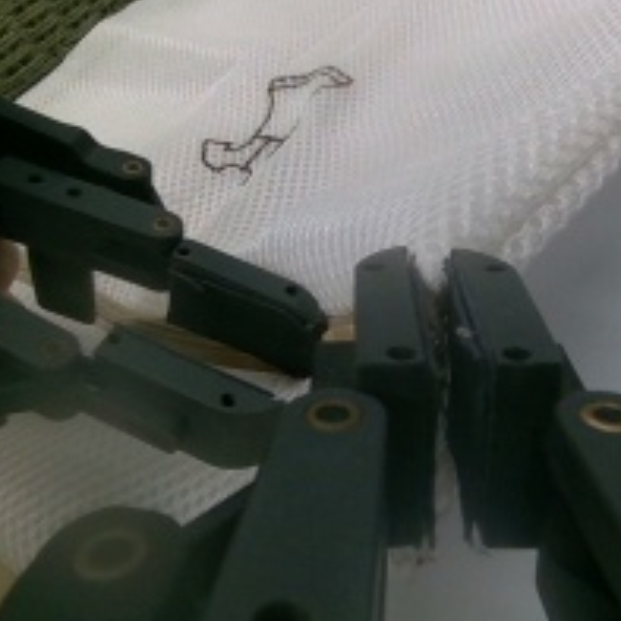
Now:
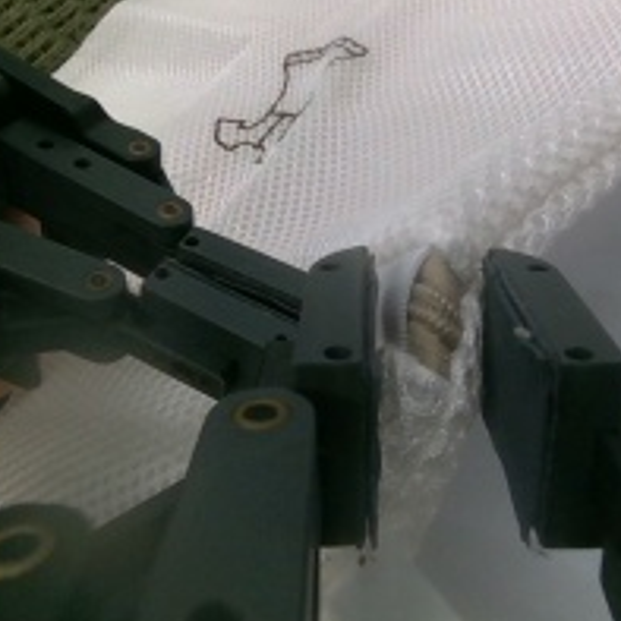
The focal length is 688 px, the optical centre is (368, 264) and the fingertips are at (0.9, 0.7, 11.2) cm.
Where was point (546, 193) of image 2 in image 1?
[525, 216]
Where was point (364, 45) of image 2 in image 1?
[348, 74]
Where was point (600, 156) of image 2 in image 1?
[573, 172]
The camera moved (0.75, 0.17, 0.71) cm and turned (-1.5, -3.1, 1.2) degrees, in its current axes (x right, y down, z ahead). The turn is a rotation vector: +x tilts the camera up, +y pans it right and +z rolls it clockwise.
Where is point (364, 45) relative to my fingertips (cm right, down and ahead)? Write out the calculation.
Match in image 1: (348, 74)
Lens distortion: small
Without the rotation = (348, 74) rotated by (1.5, 3.1, -1.2) degrees = (381, 55)
Disparity in x = 381 - 364 = 17 px
Pixels from centre = 381 - 368 = 13 px
Depth = (focal length * move right - pixels from centre * move ahead) / disparity = (688 * 0.75 - 13 * 0.71) / 17 = (516 - 9.23) / 17 = 506.77 / 17 = 29.8 cm
Right of the camera = (x - centre x) * depth / focal length = (364 - 368) * 29.8 / 688 = -0.2 cm
Down from the camera = (y - centre y) * depth / focal length = (45 - 264) * 29.8 / 688 = -9.5 cm
From the fingertips = (right, down, depth) - fingertips = (-0.2, -9.5, 29.8) - (0.9, 0.7, 11.2) = (-1.1, -10.2, 18.6) cm
Between the fingers? no
